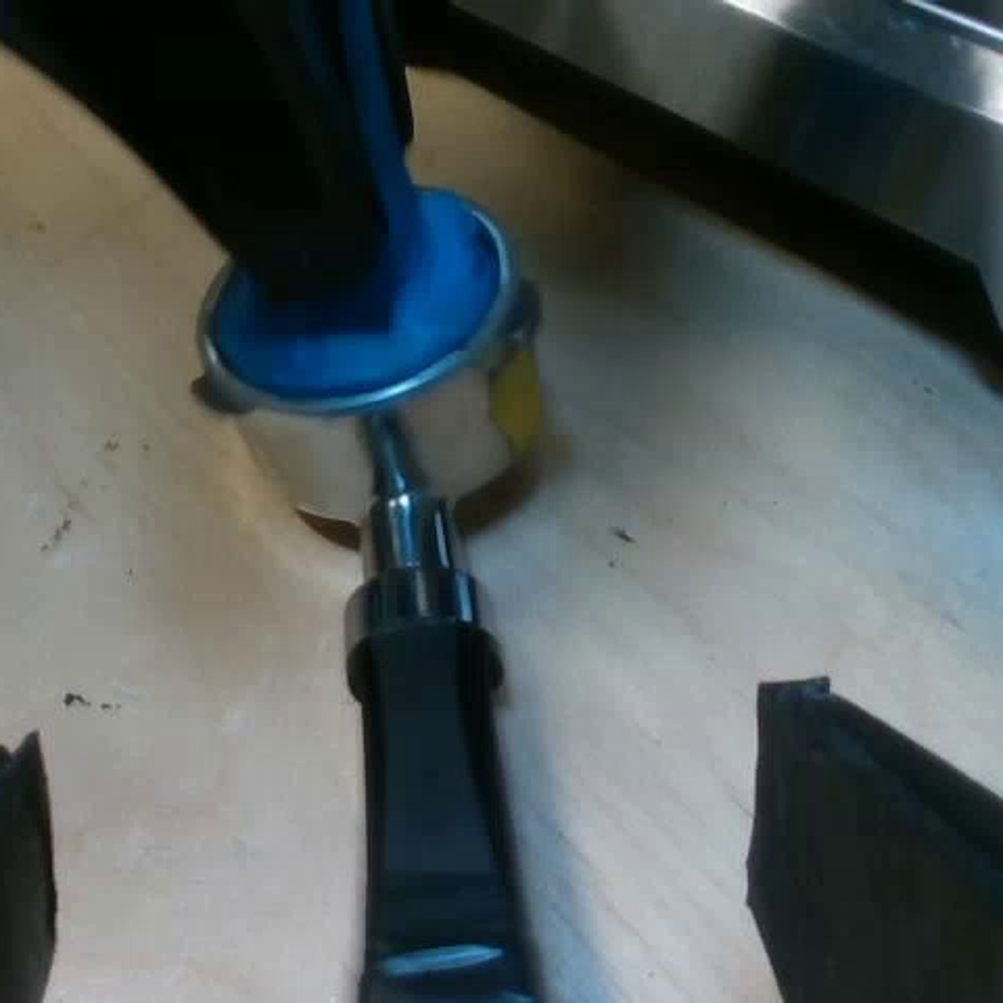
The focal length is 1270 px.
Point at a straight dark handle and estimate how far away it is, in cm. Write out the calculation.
Position in the image: (446, 939)
Opposite edges: (367, 816), (507, 811)
Apparent span = sqrt((507 - 367)^2 + (816 - 811)^2) = 140 px
Physical span ≈ 2.1 cm
Distance from the camera = focal length * physical span / apparent span = 1270 * 2.1 / 140 = 19.1 cm
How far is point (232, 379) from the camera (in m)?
0.22
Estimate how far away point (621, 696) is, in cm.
22.3
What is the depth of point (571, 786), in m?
0.21
